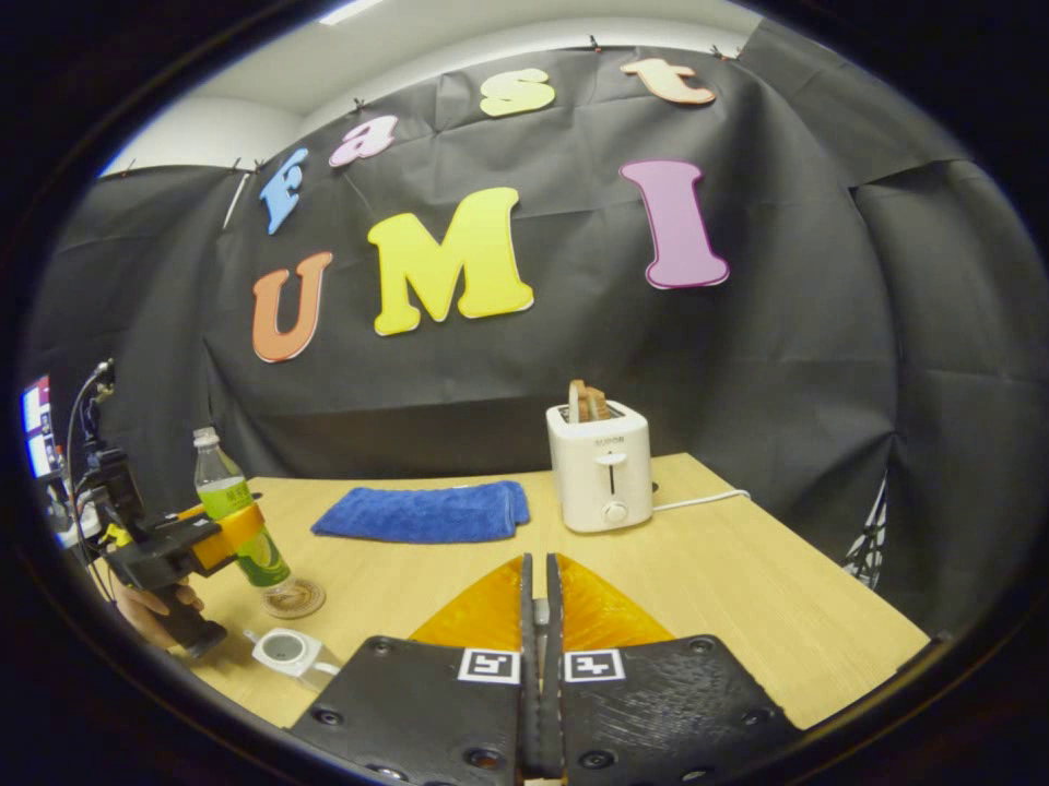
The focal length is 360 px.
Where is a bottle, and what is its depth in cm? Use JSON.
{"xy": [264, 563], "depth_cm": 24.3}
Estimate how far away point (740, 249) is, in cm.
45.9
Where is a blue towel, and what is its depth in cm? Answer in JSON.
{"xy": [474, 514], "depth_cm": 49.8}
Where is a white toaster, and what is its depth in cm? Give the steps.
Location: (600, 449)
Endpoints: (554, 471), (649, 460)
Size in the image = √((649 − 554)² + (471 − 460)²) = 96 px
Real size ≈ 11.3 cm
Depth = focal length × real size ÷ size in the image = 360 × 11.3 ÷ 96 = 42.4 cm
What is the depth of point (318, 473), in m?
0.78
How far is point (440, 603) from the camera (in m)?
0.32
